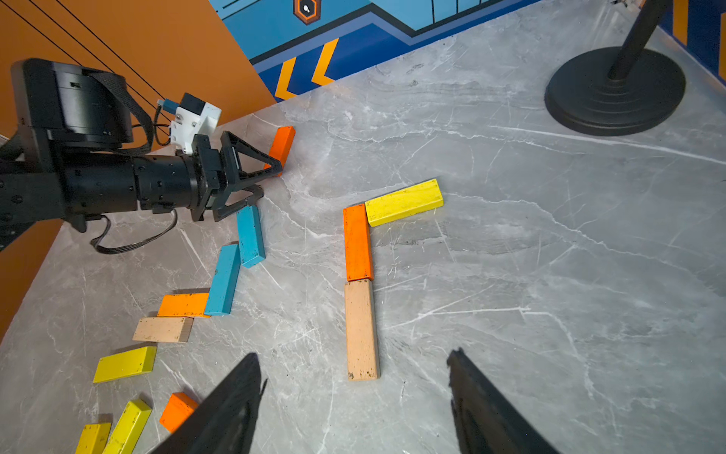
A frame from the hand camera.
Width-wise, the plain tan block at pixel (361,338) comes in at 3.1 centimeters.
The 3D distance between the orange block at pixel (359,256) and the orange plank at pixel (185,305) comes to 26.0 centimeters.
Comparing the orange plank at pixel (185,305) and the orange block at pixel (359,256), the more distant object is the orange plank.
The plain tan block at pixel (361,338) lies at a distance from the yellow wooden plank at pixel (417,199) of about 15.6 centimeters.
